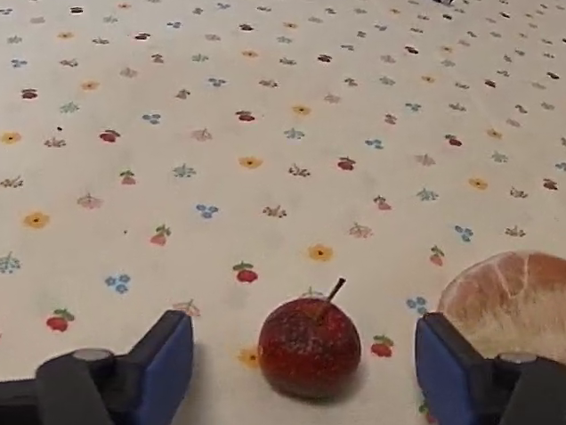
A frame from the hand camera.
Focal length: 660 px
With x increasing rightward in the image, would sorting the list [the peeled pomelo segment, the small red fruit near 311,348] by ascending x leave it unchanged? No.
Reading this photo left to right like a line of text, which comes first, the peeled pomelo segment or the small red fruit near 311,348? The small red fruit.
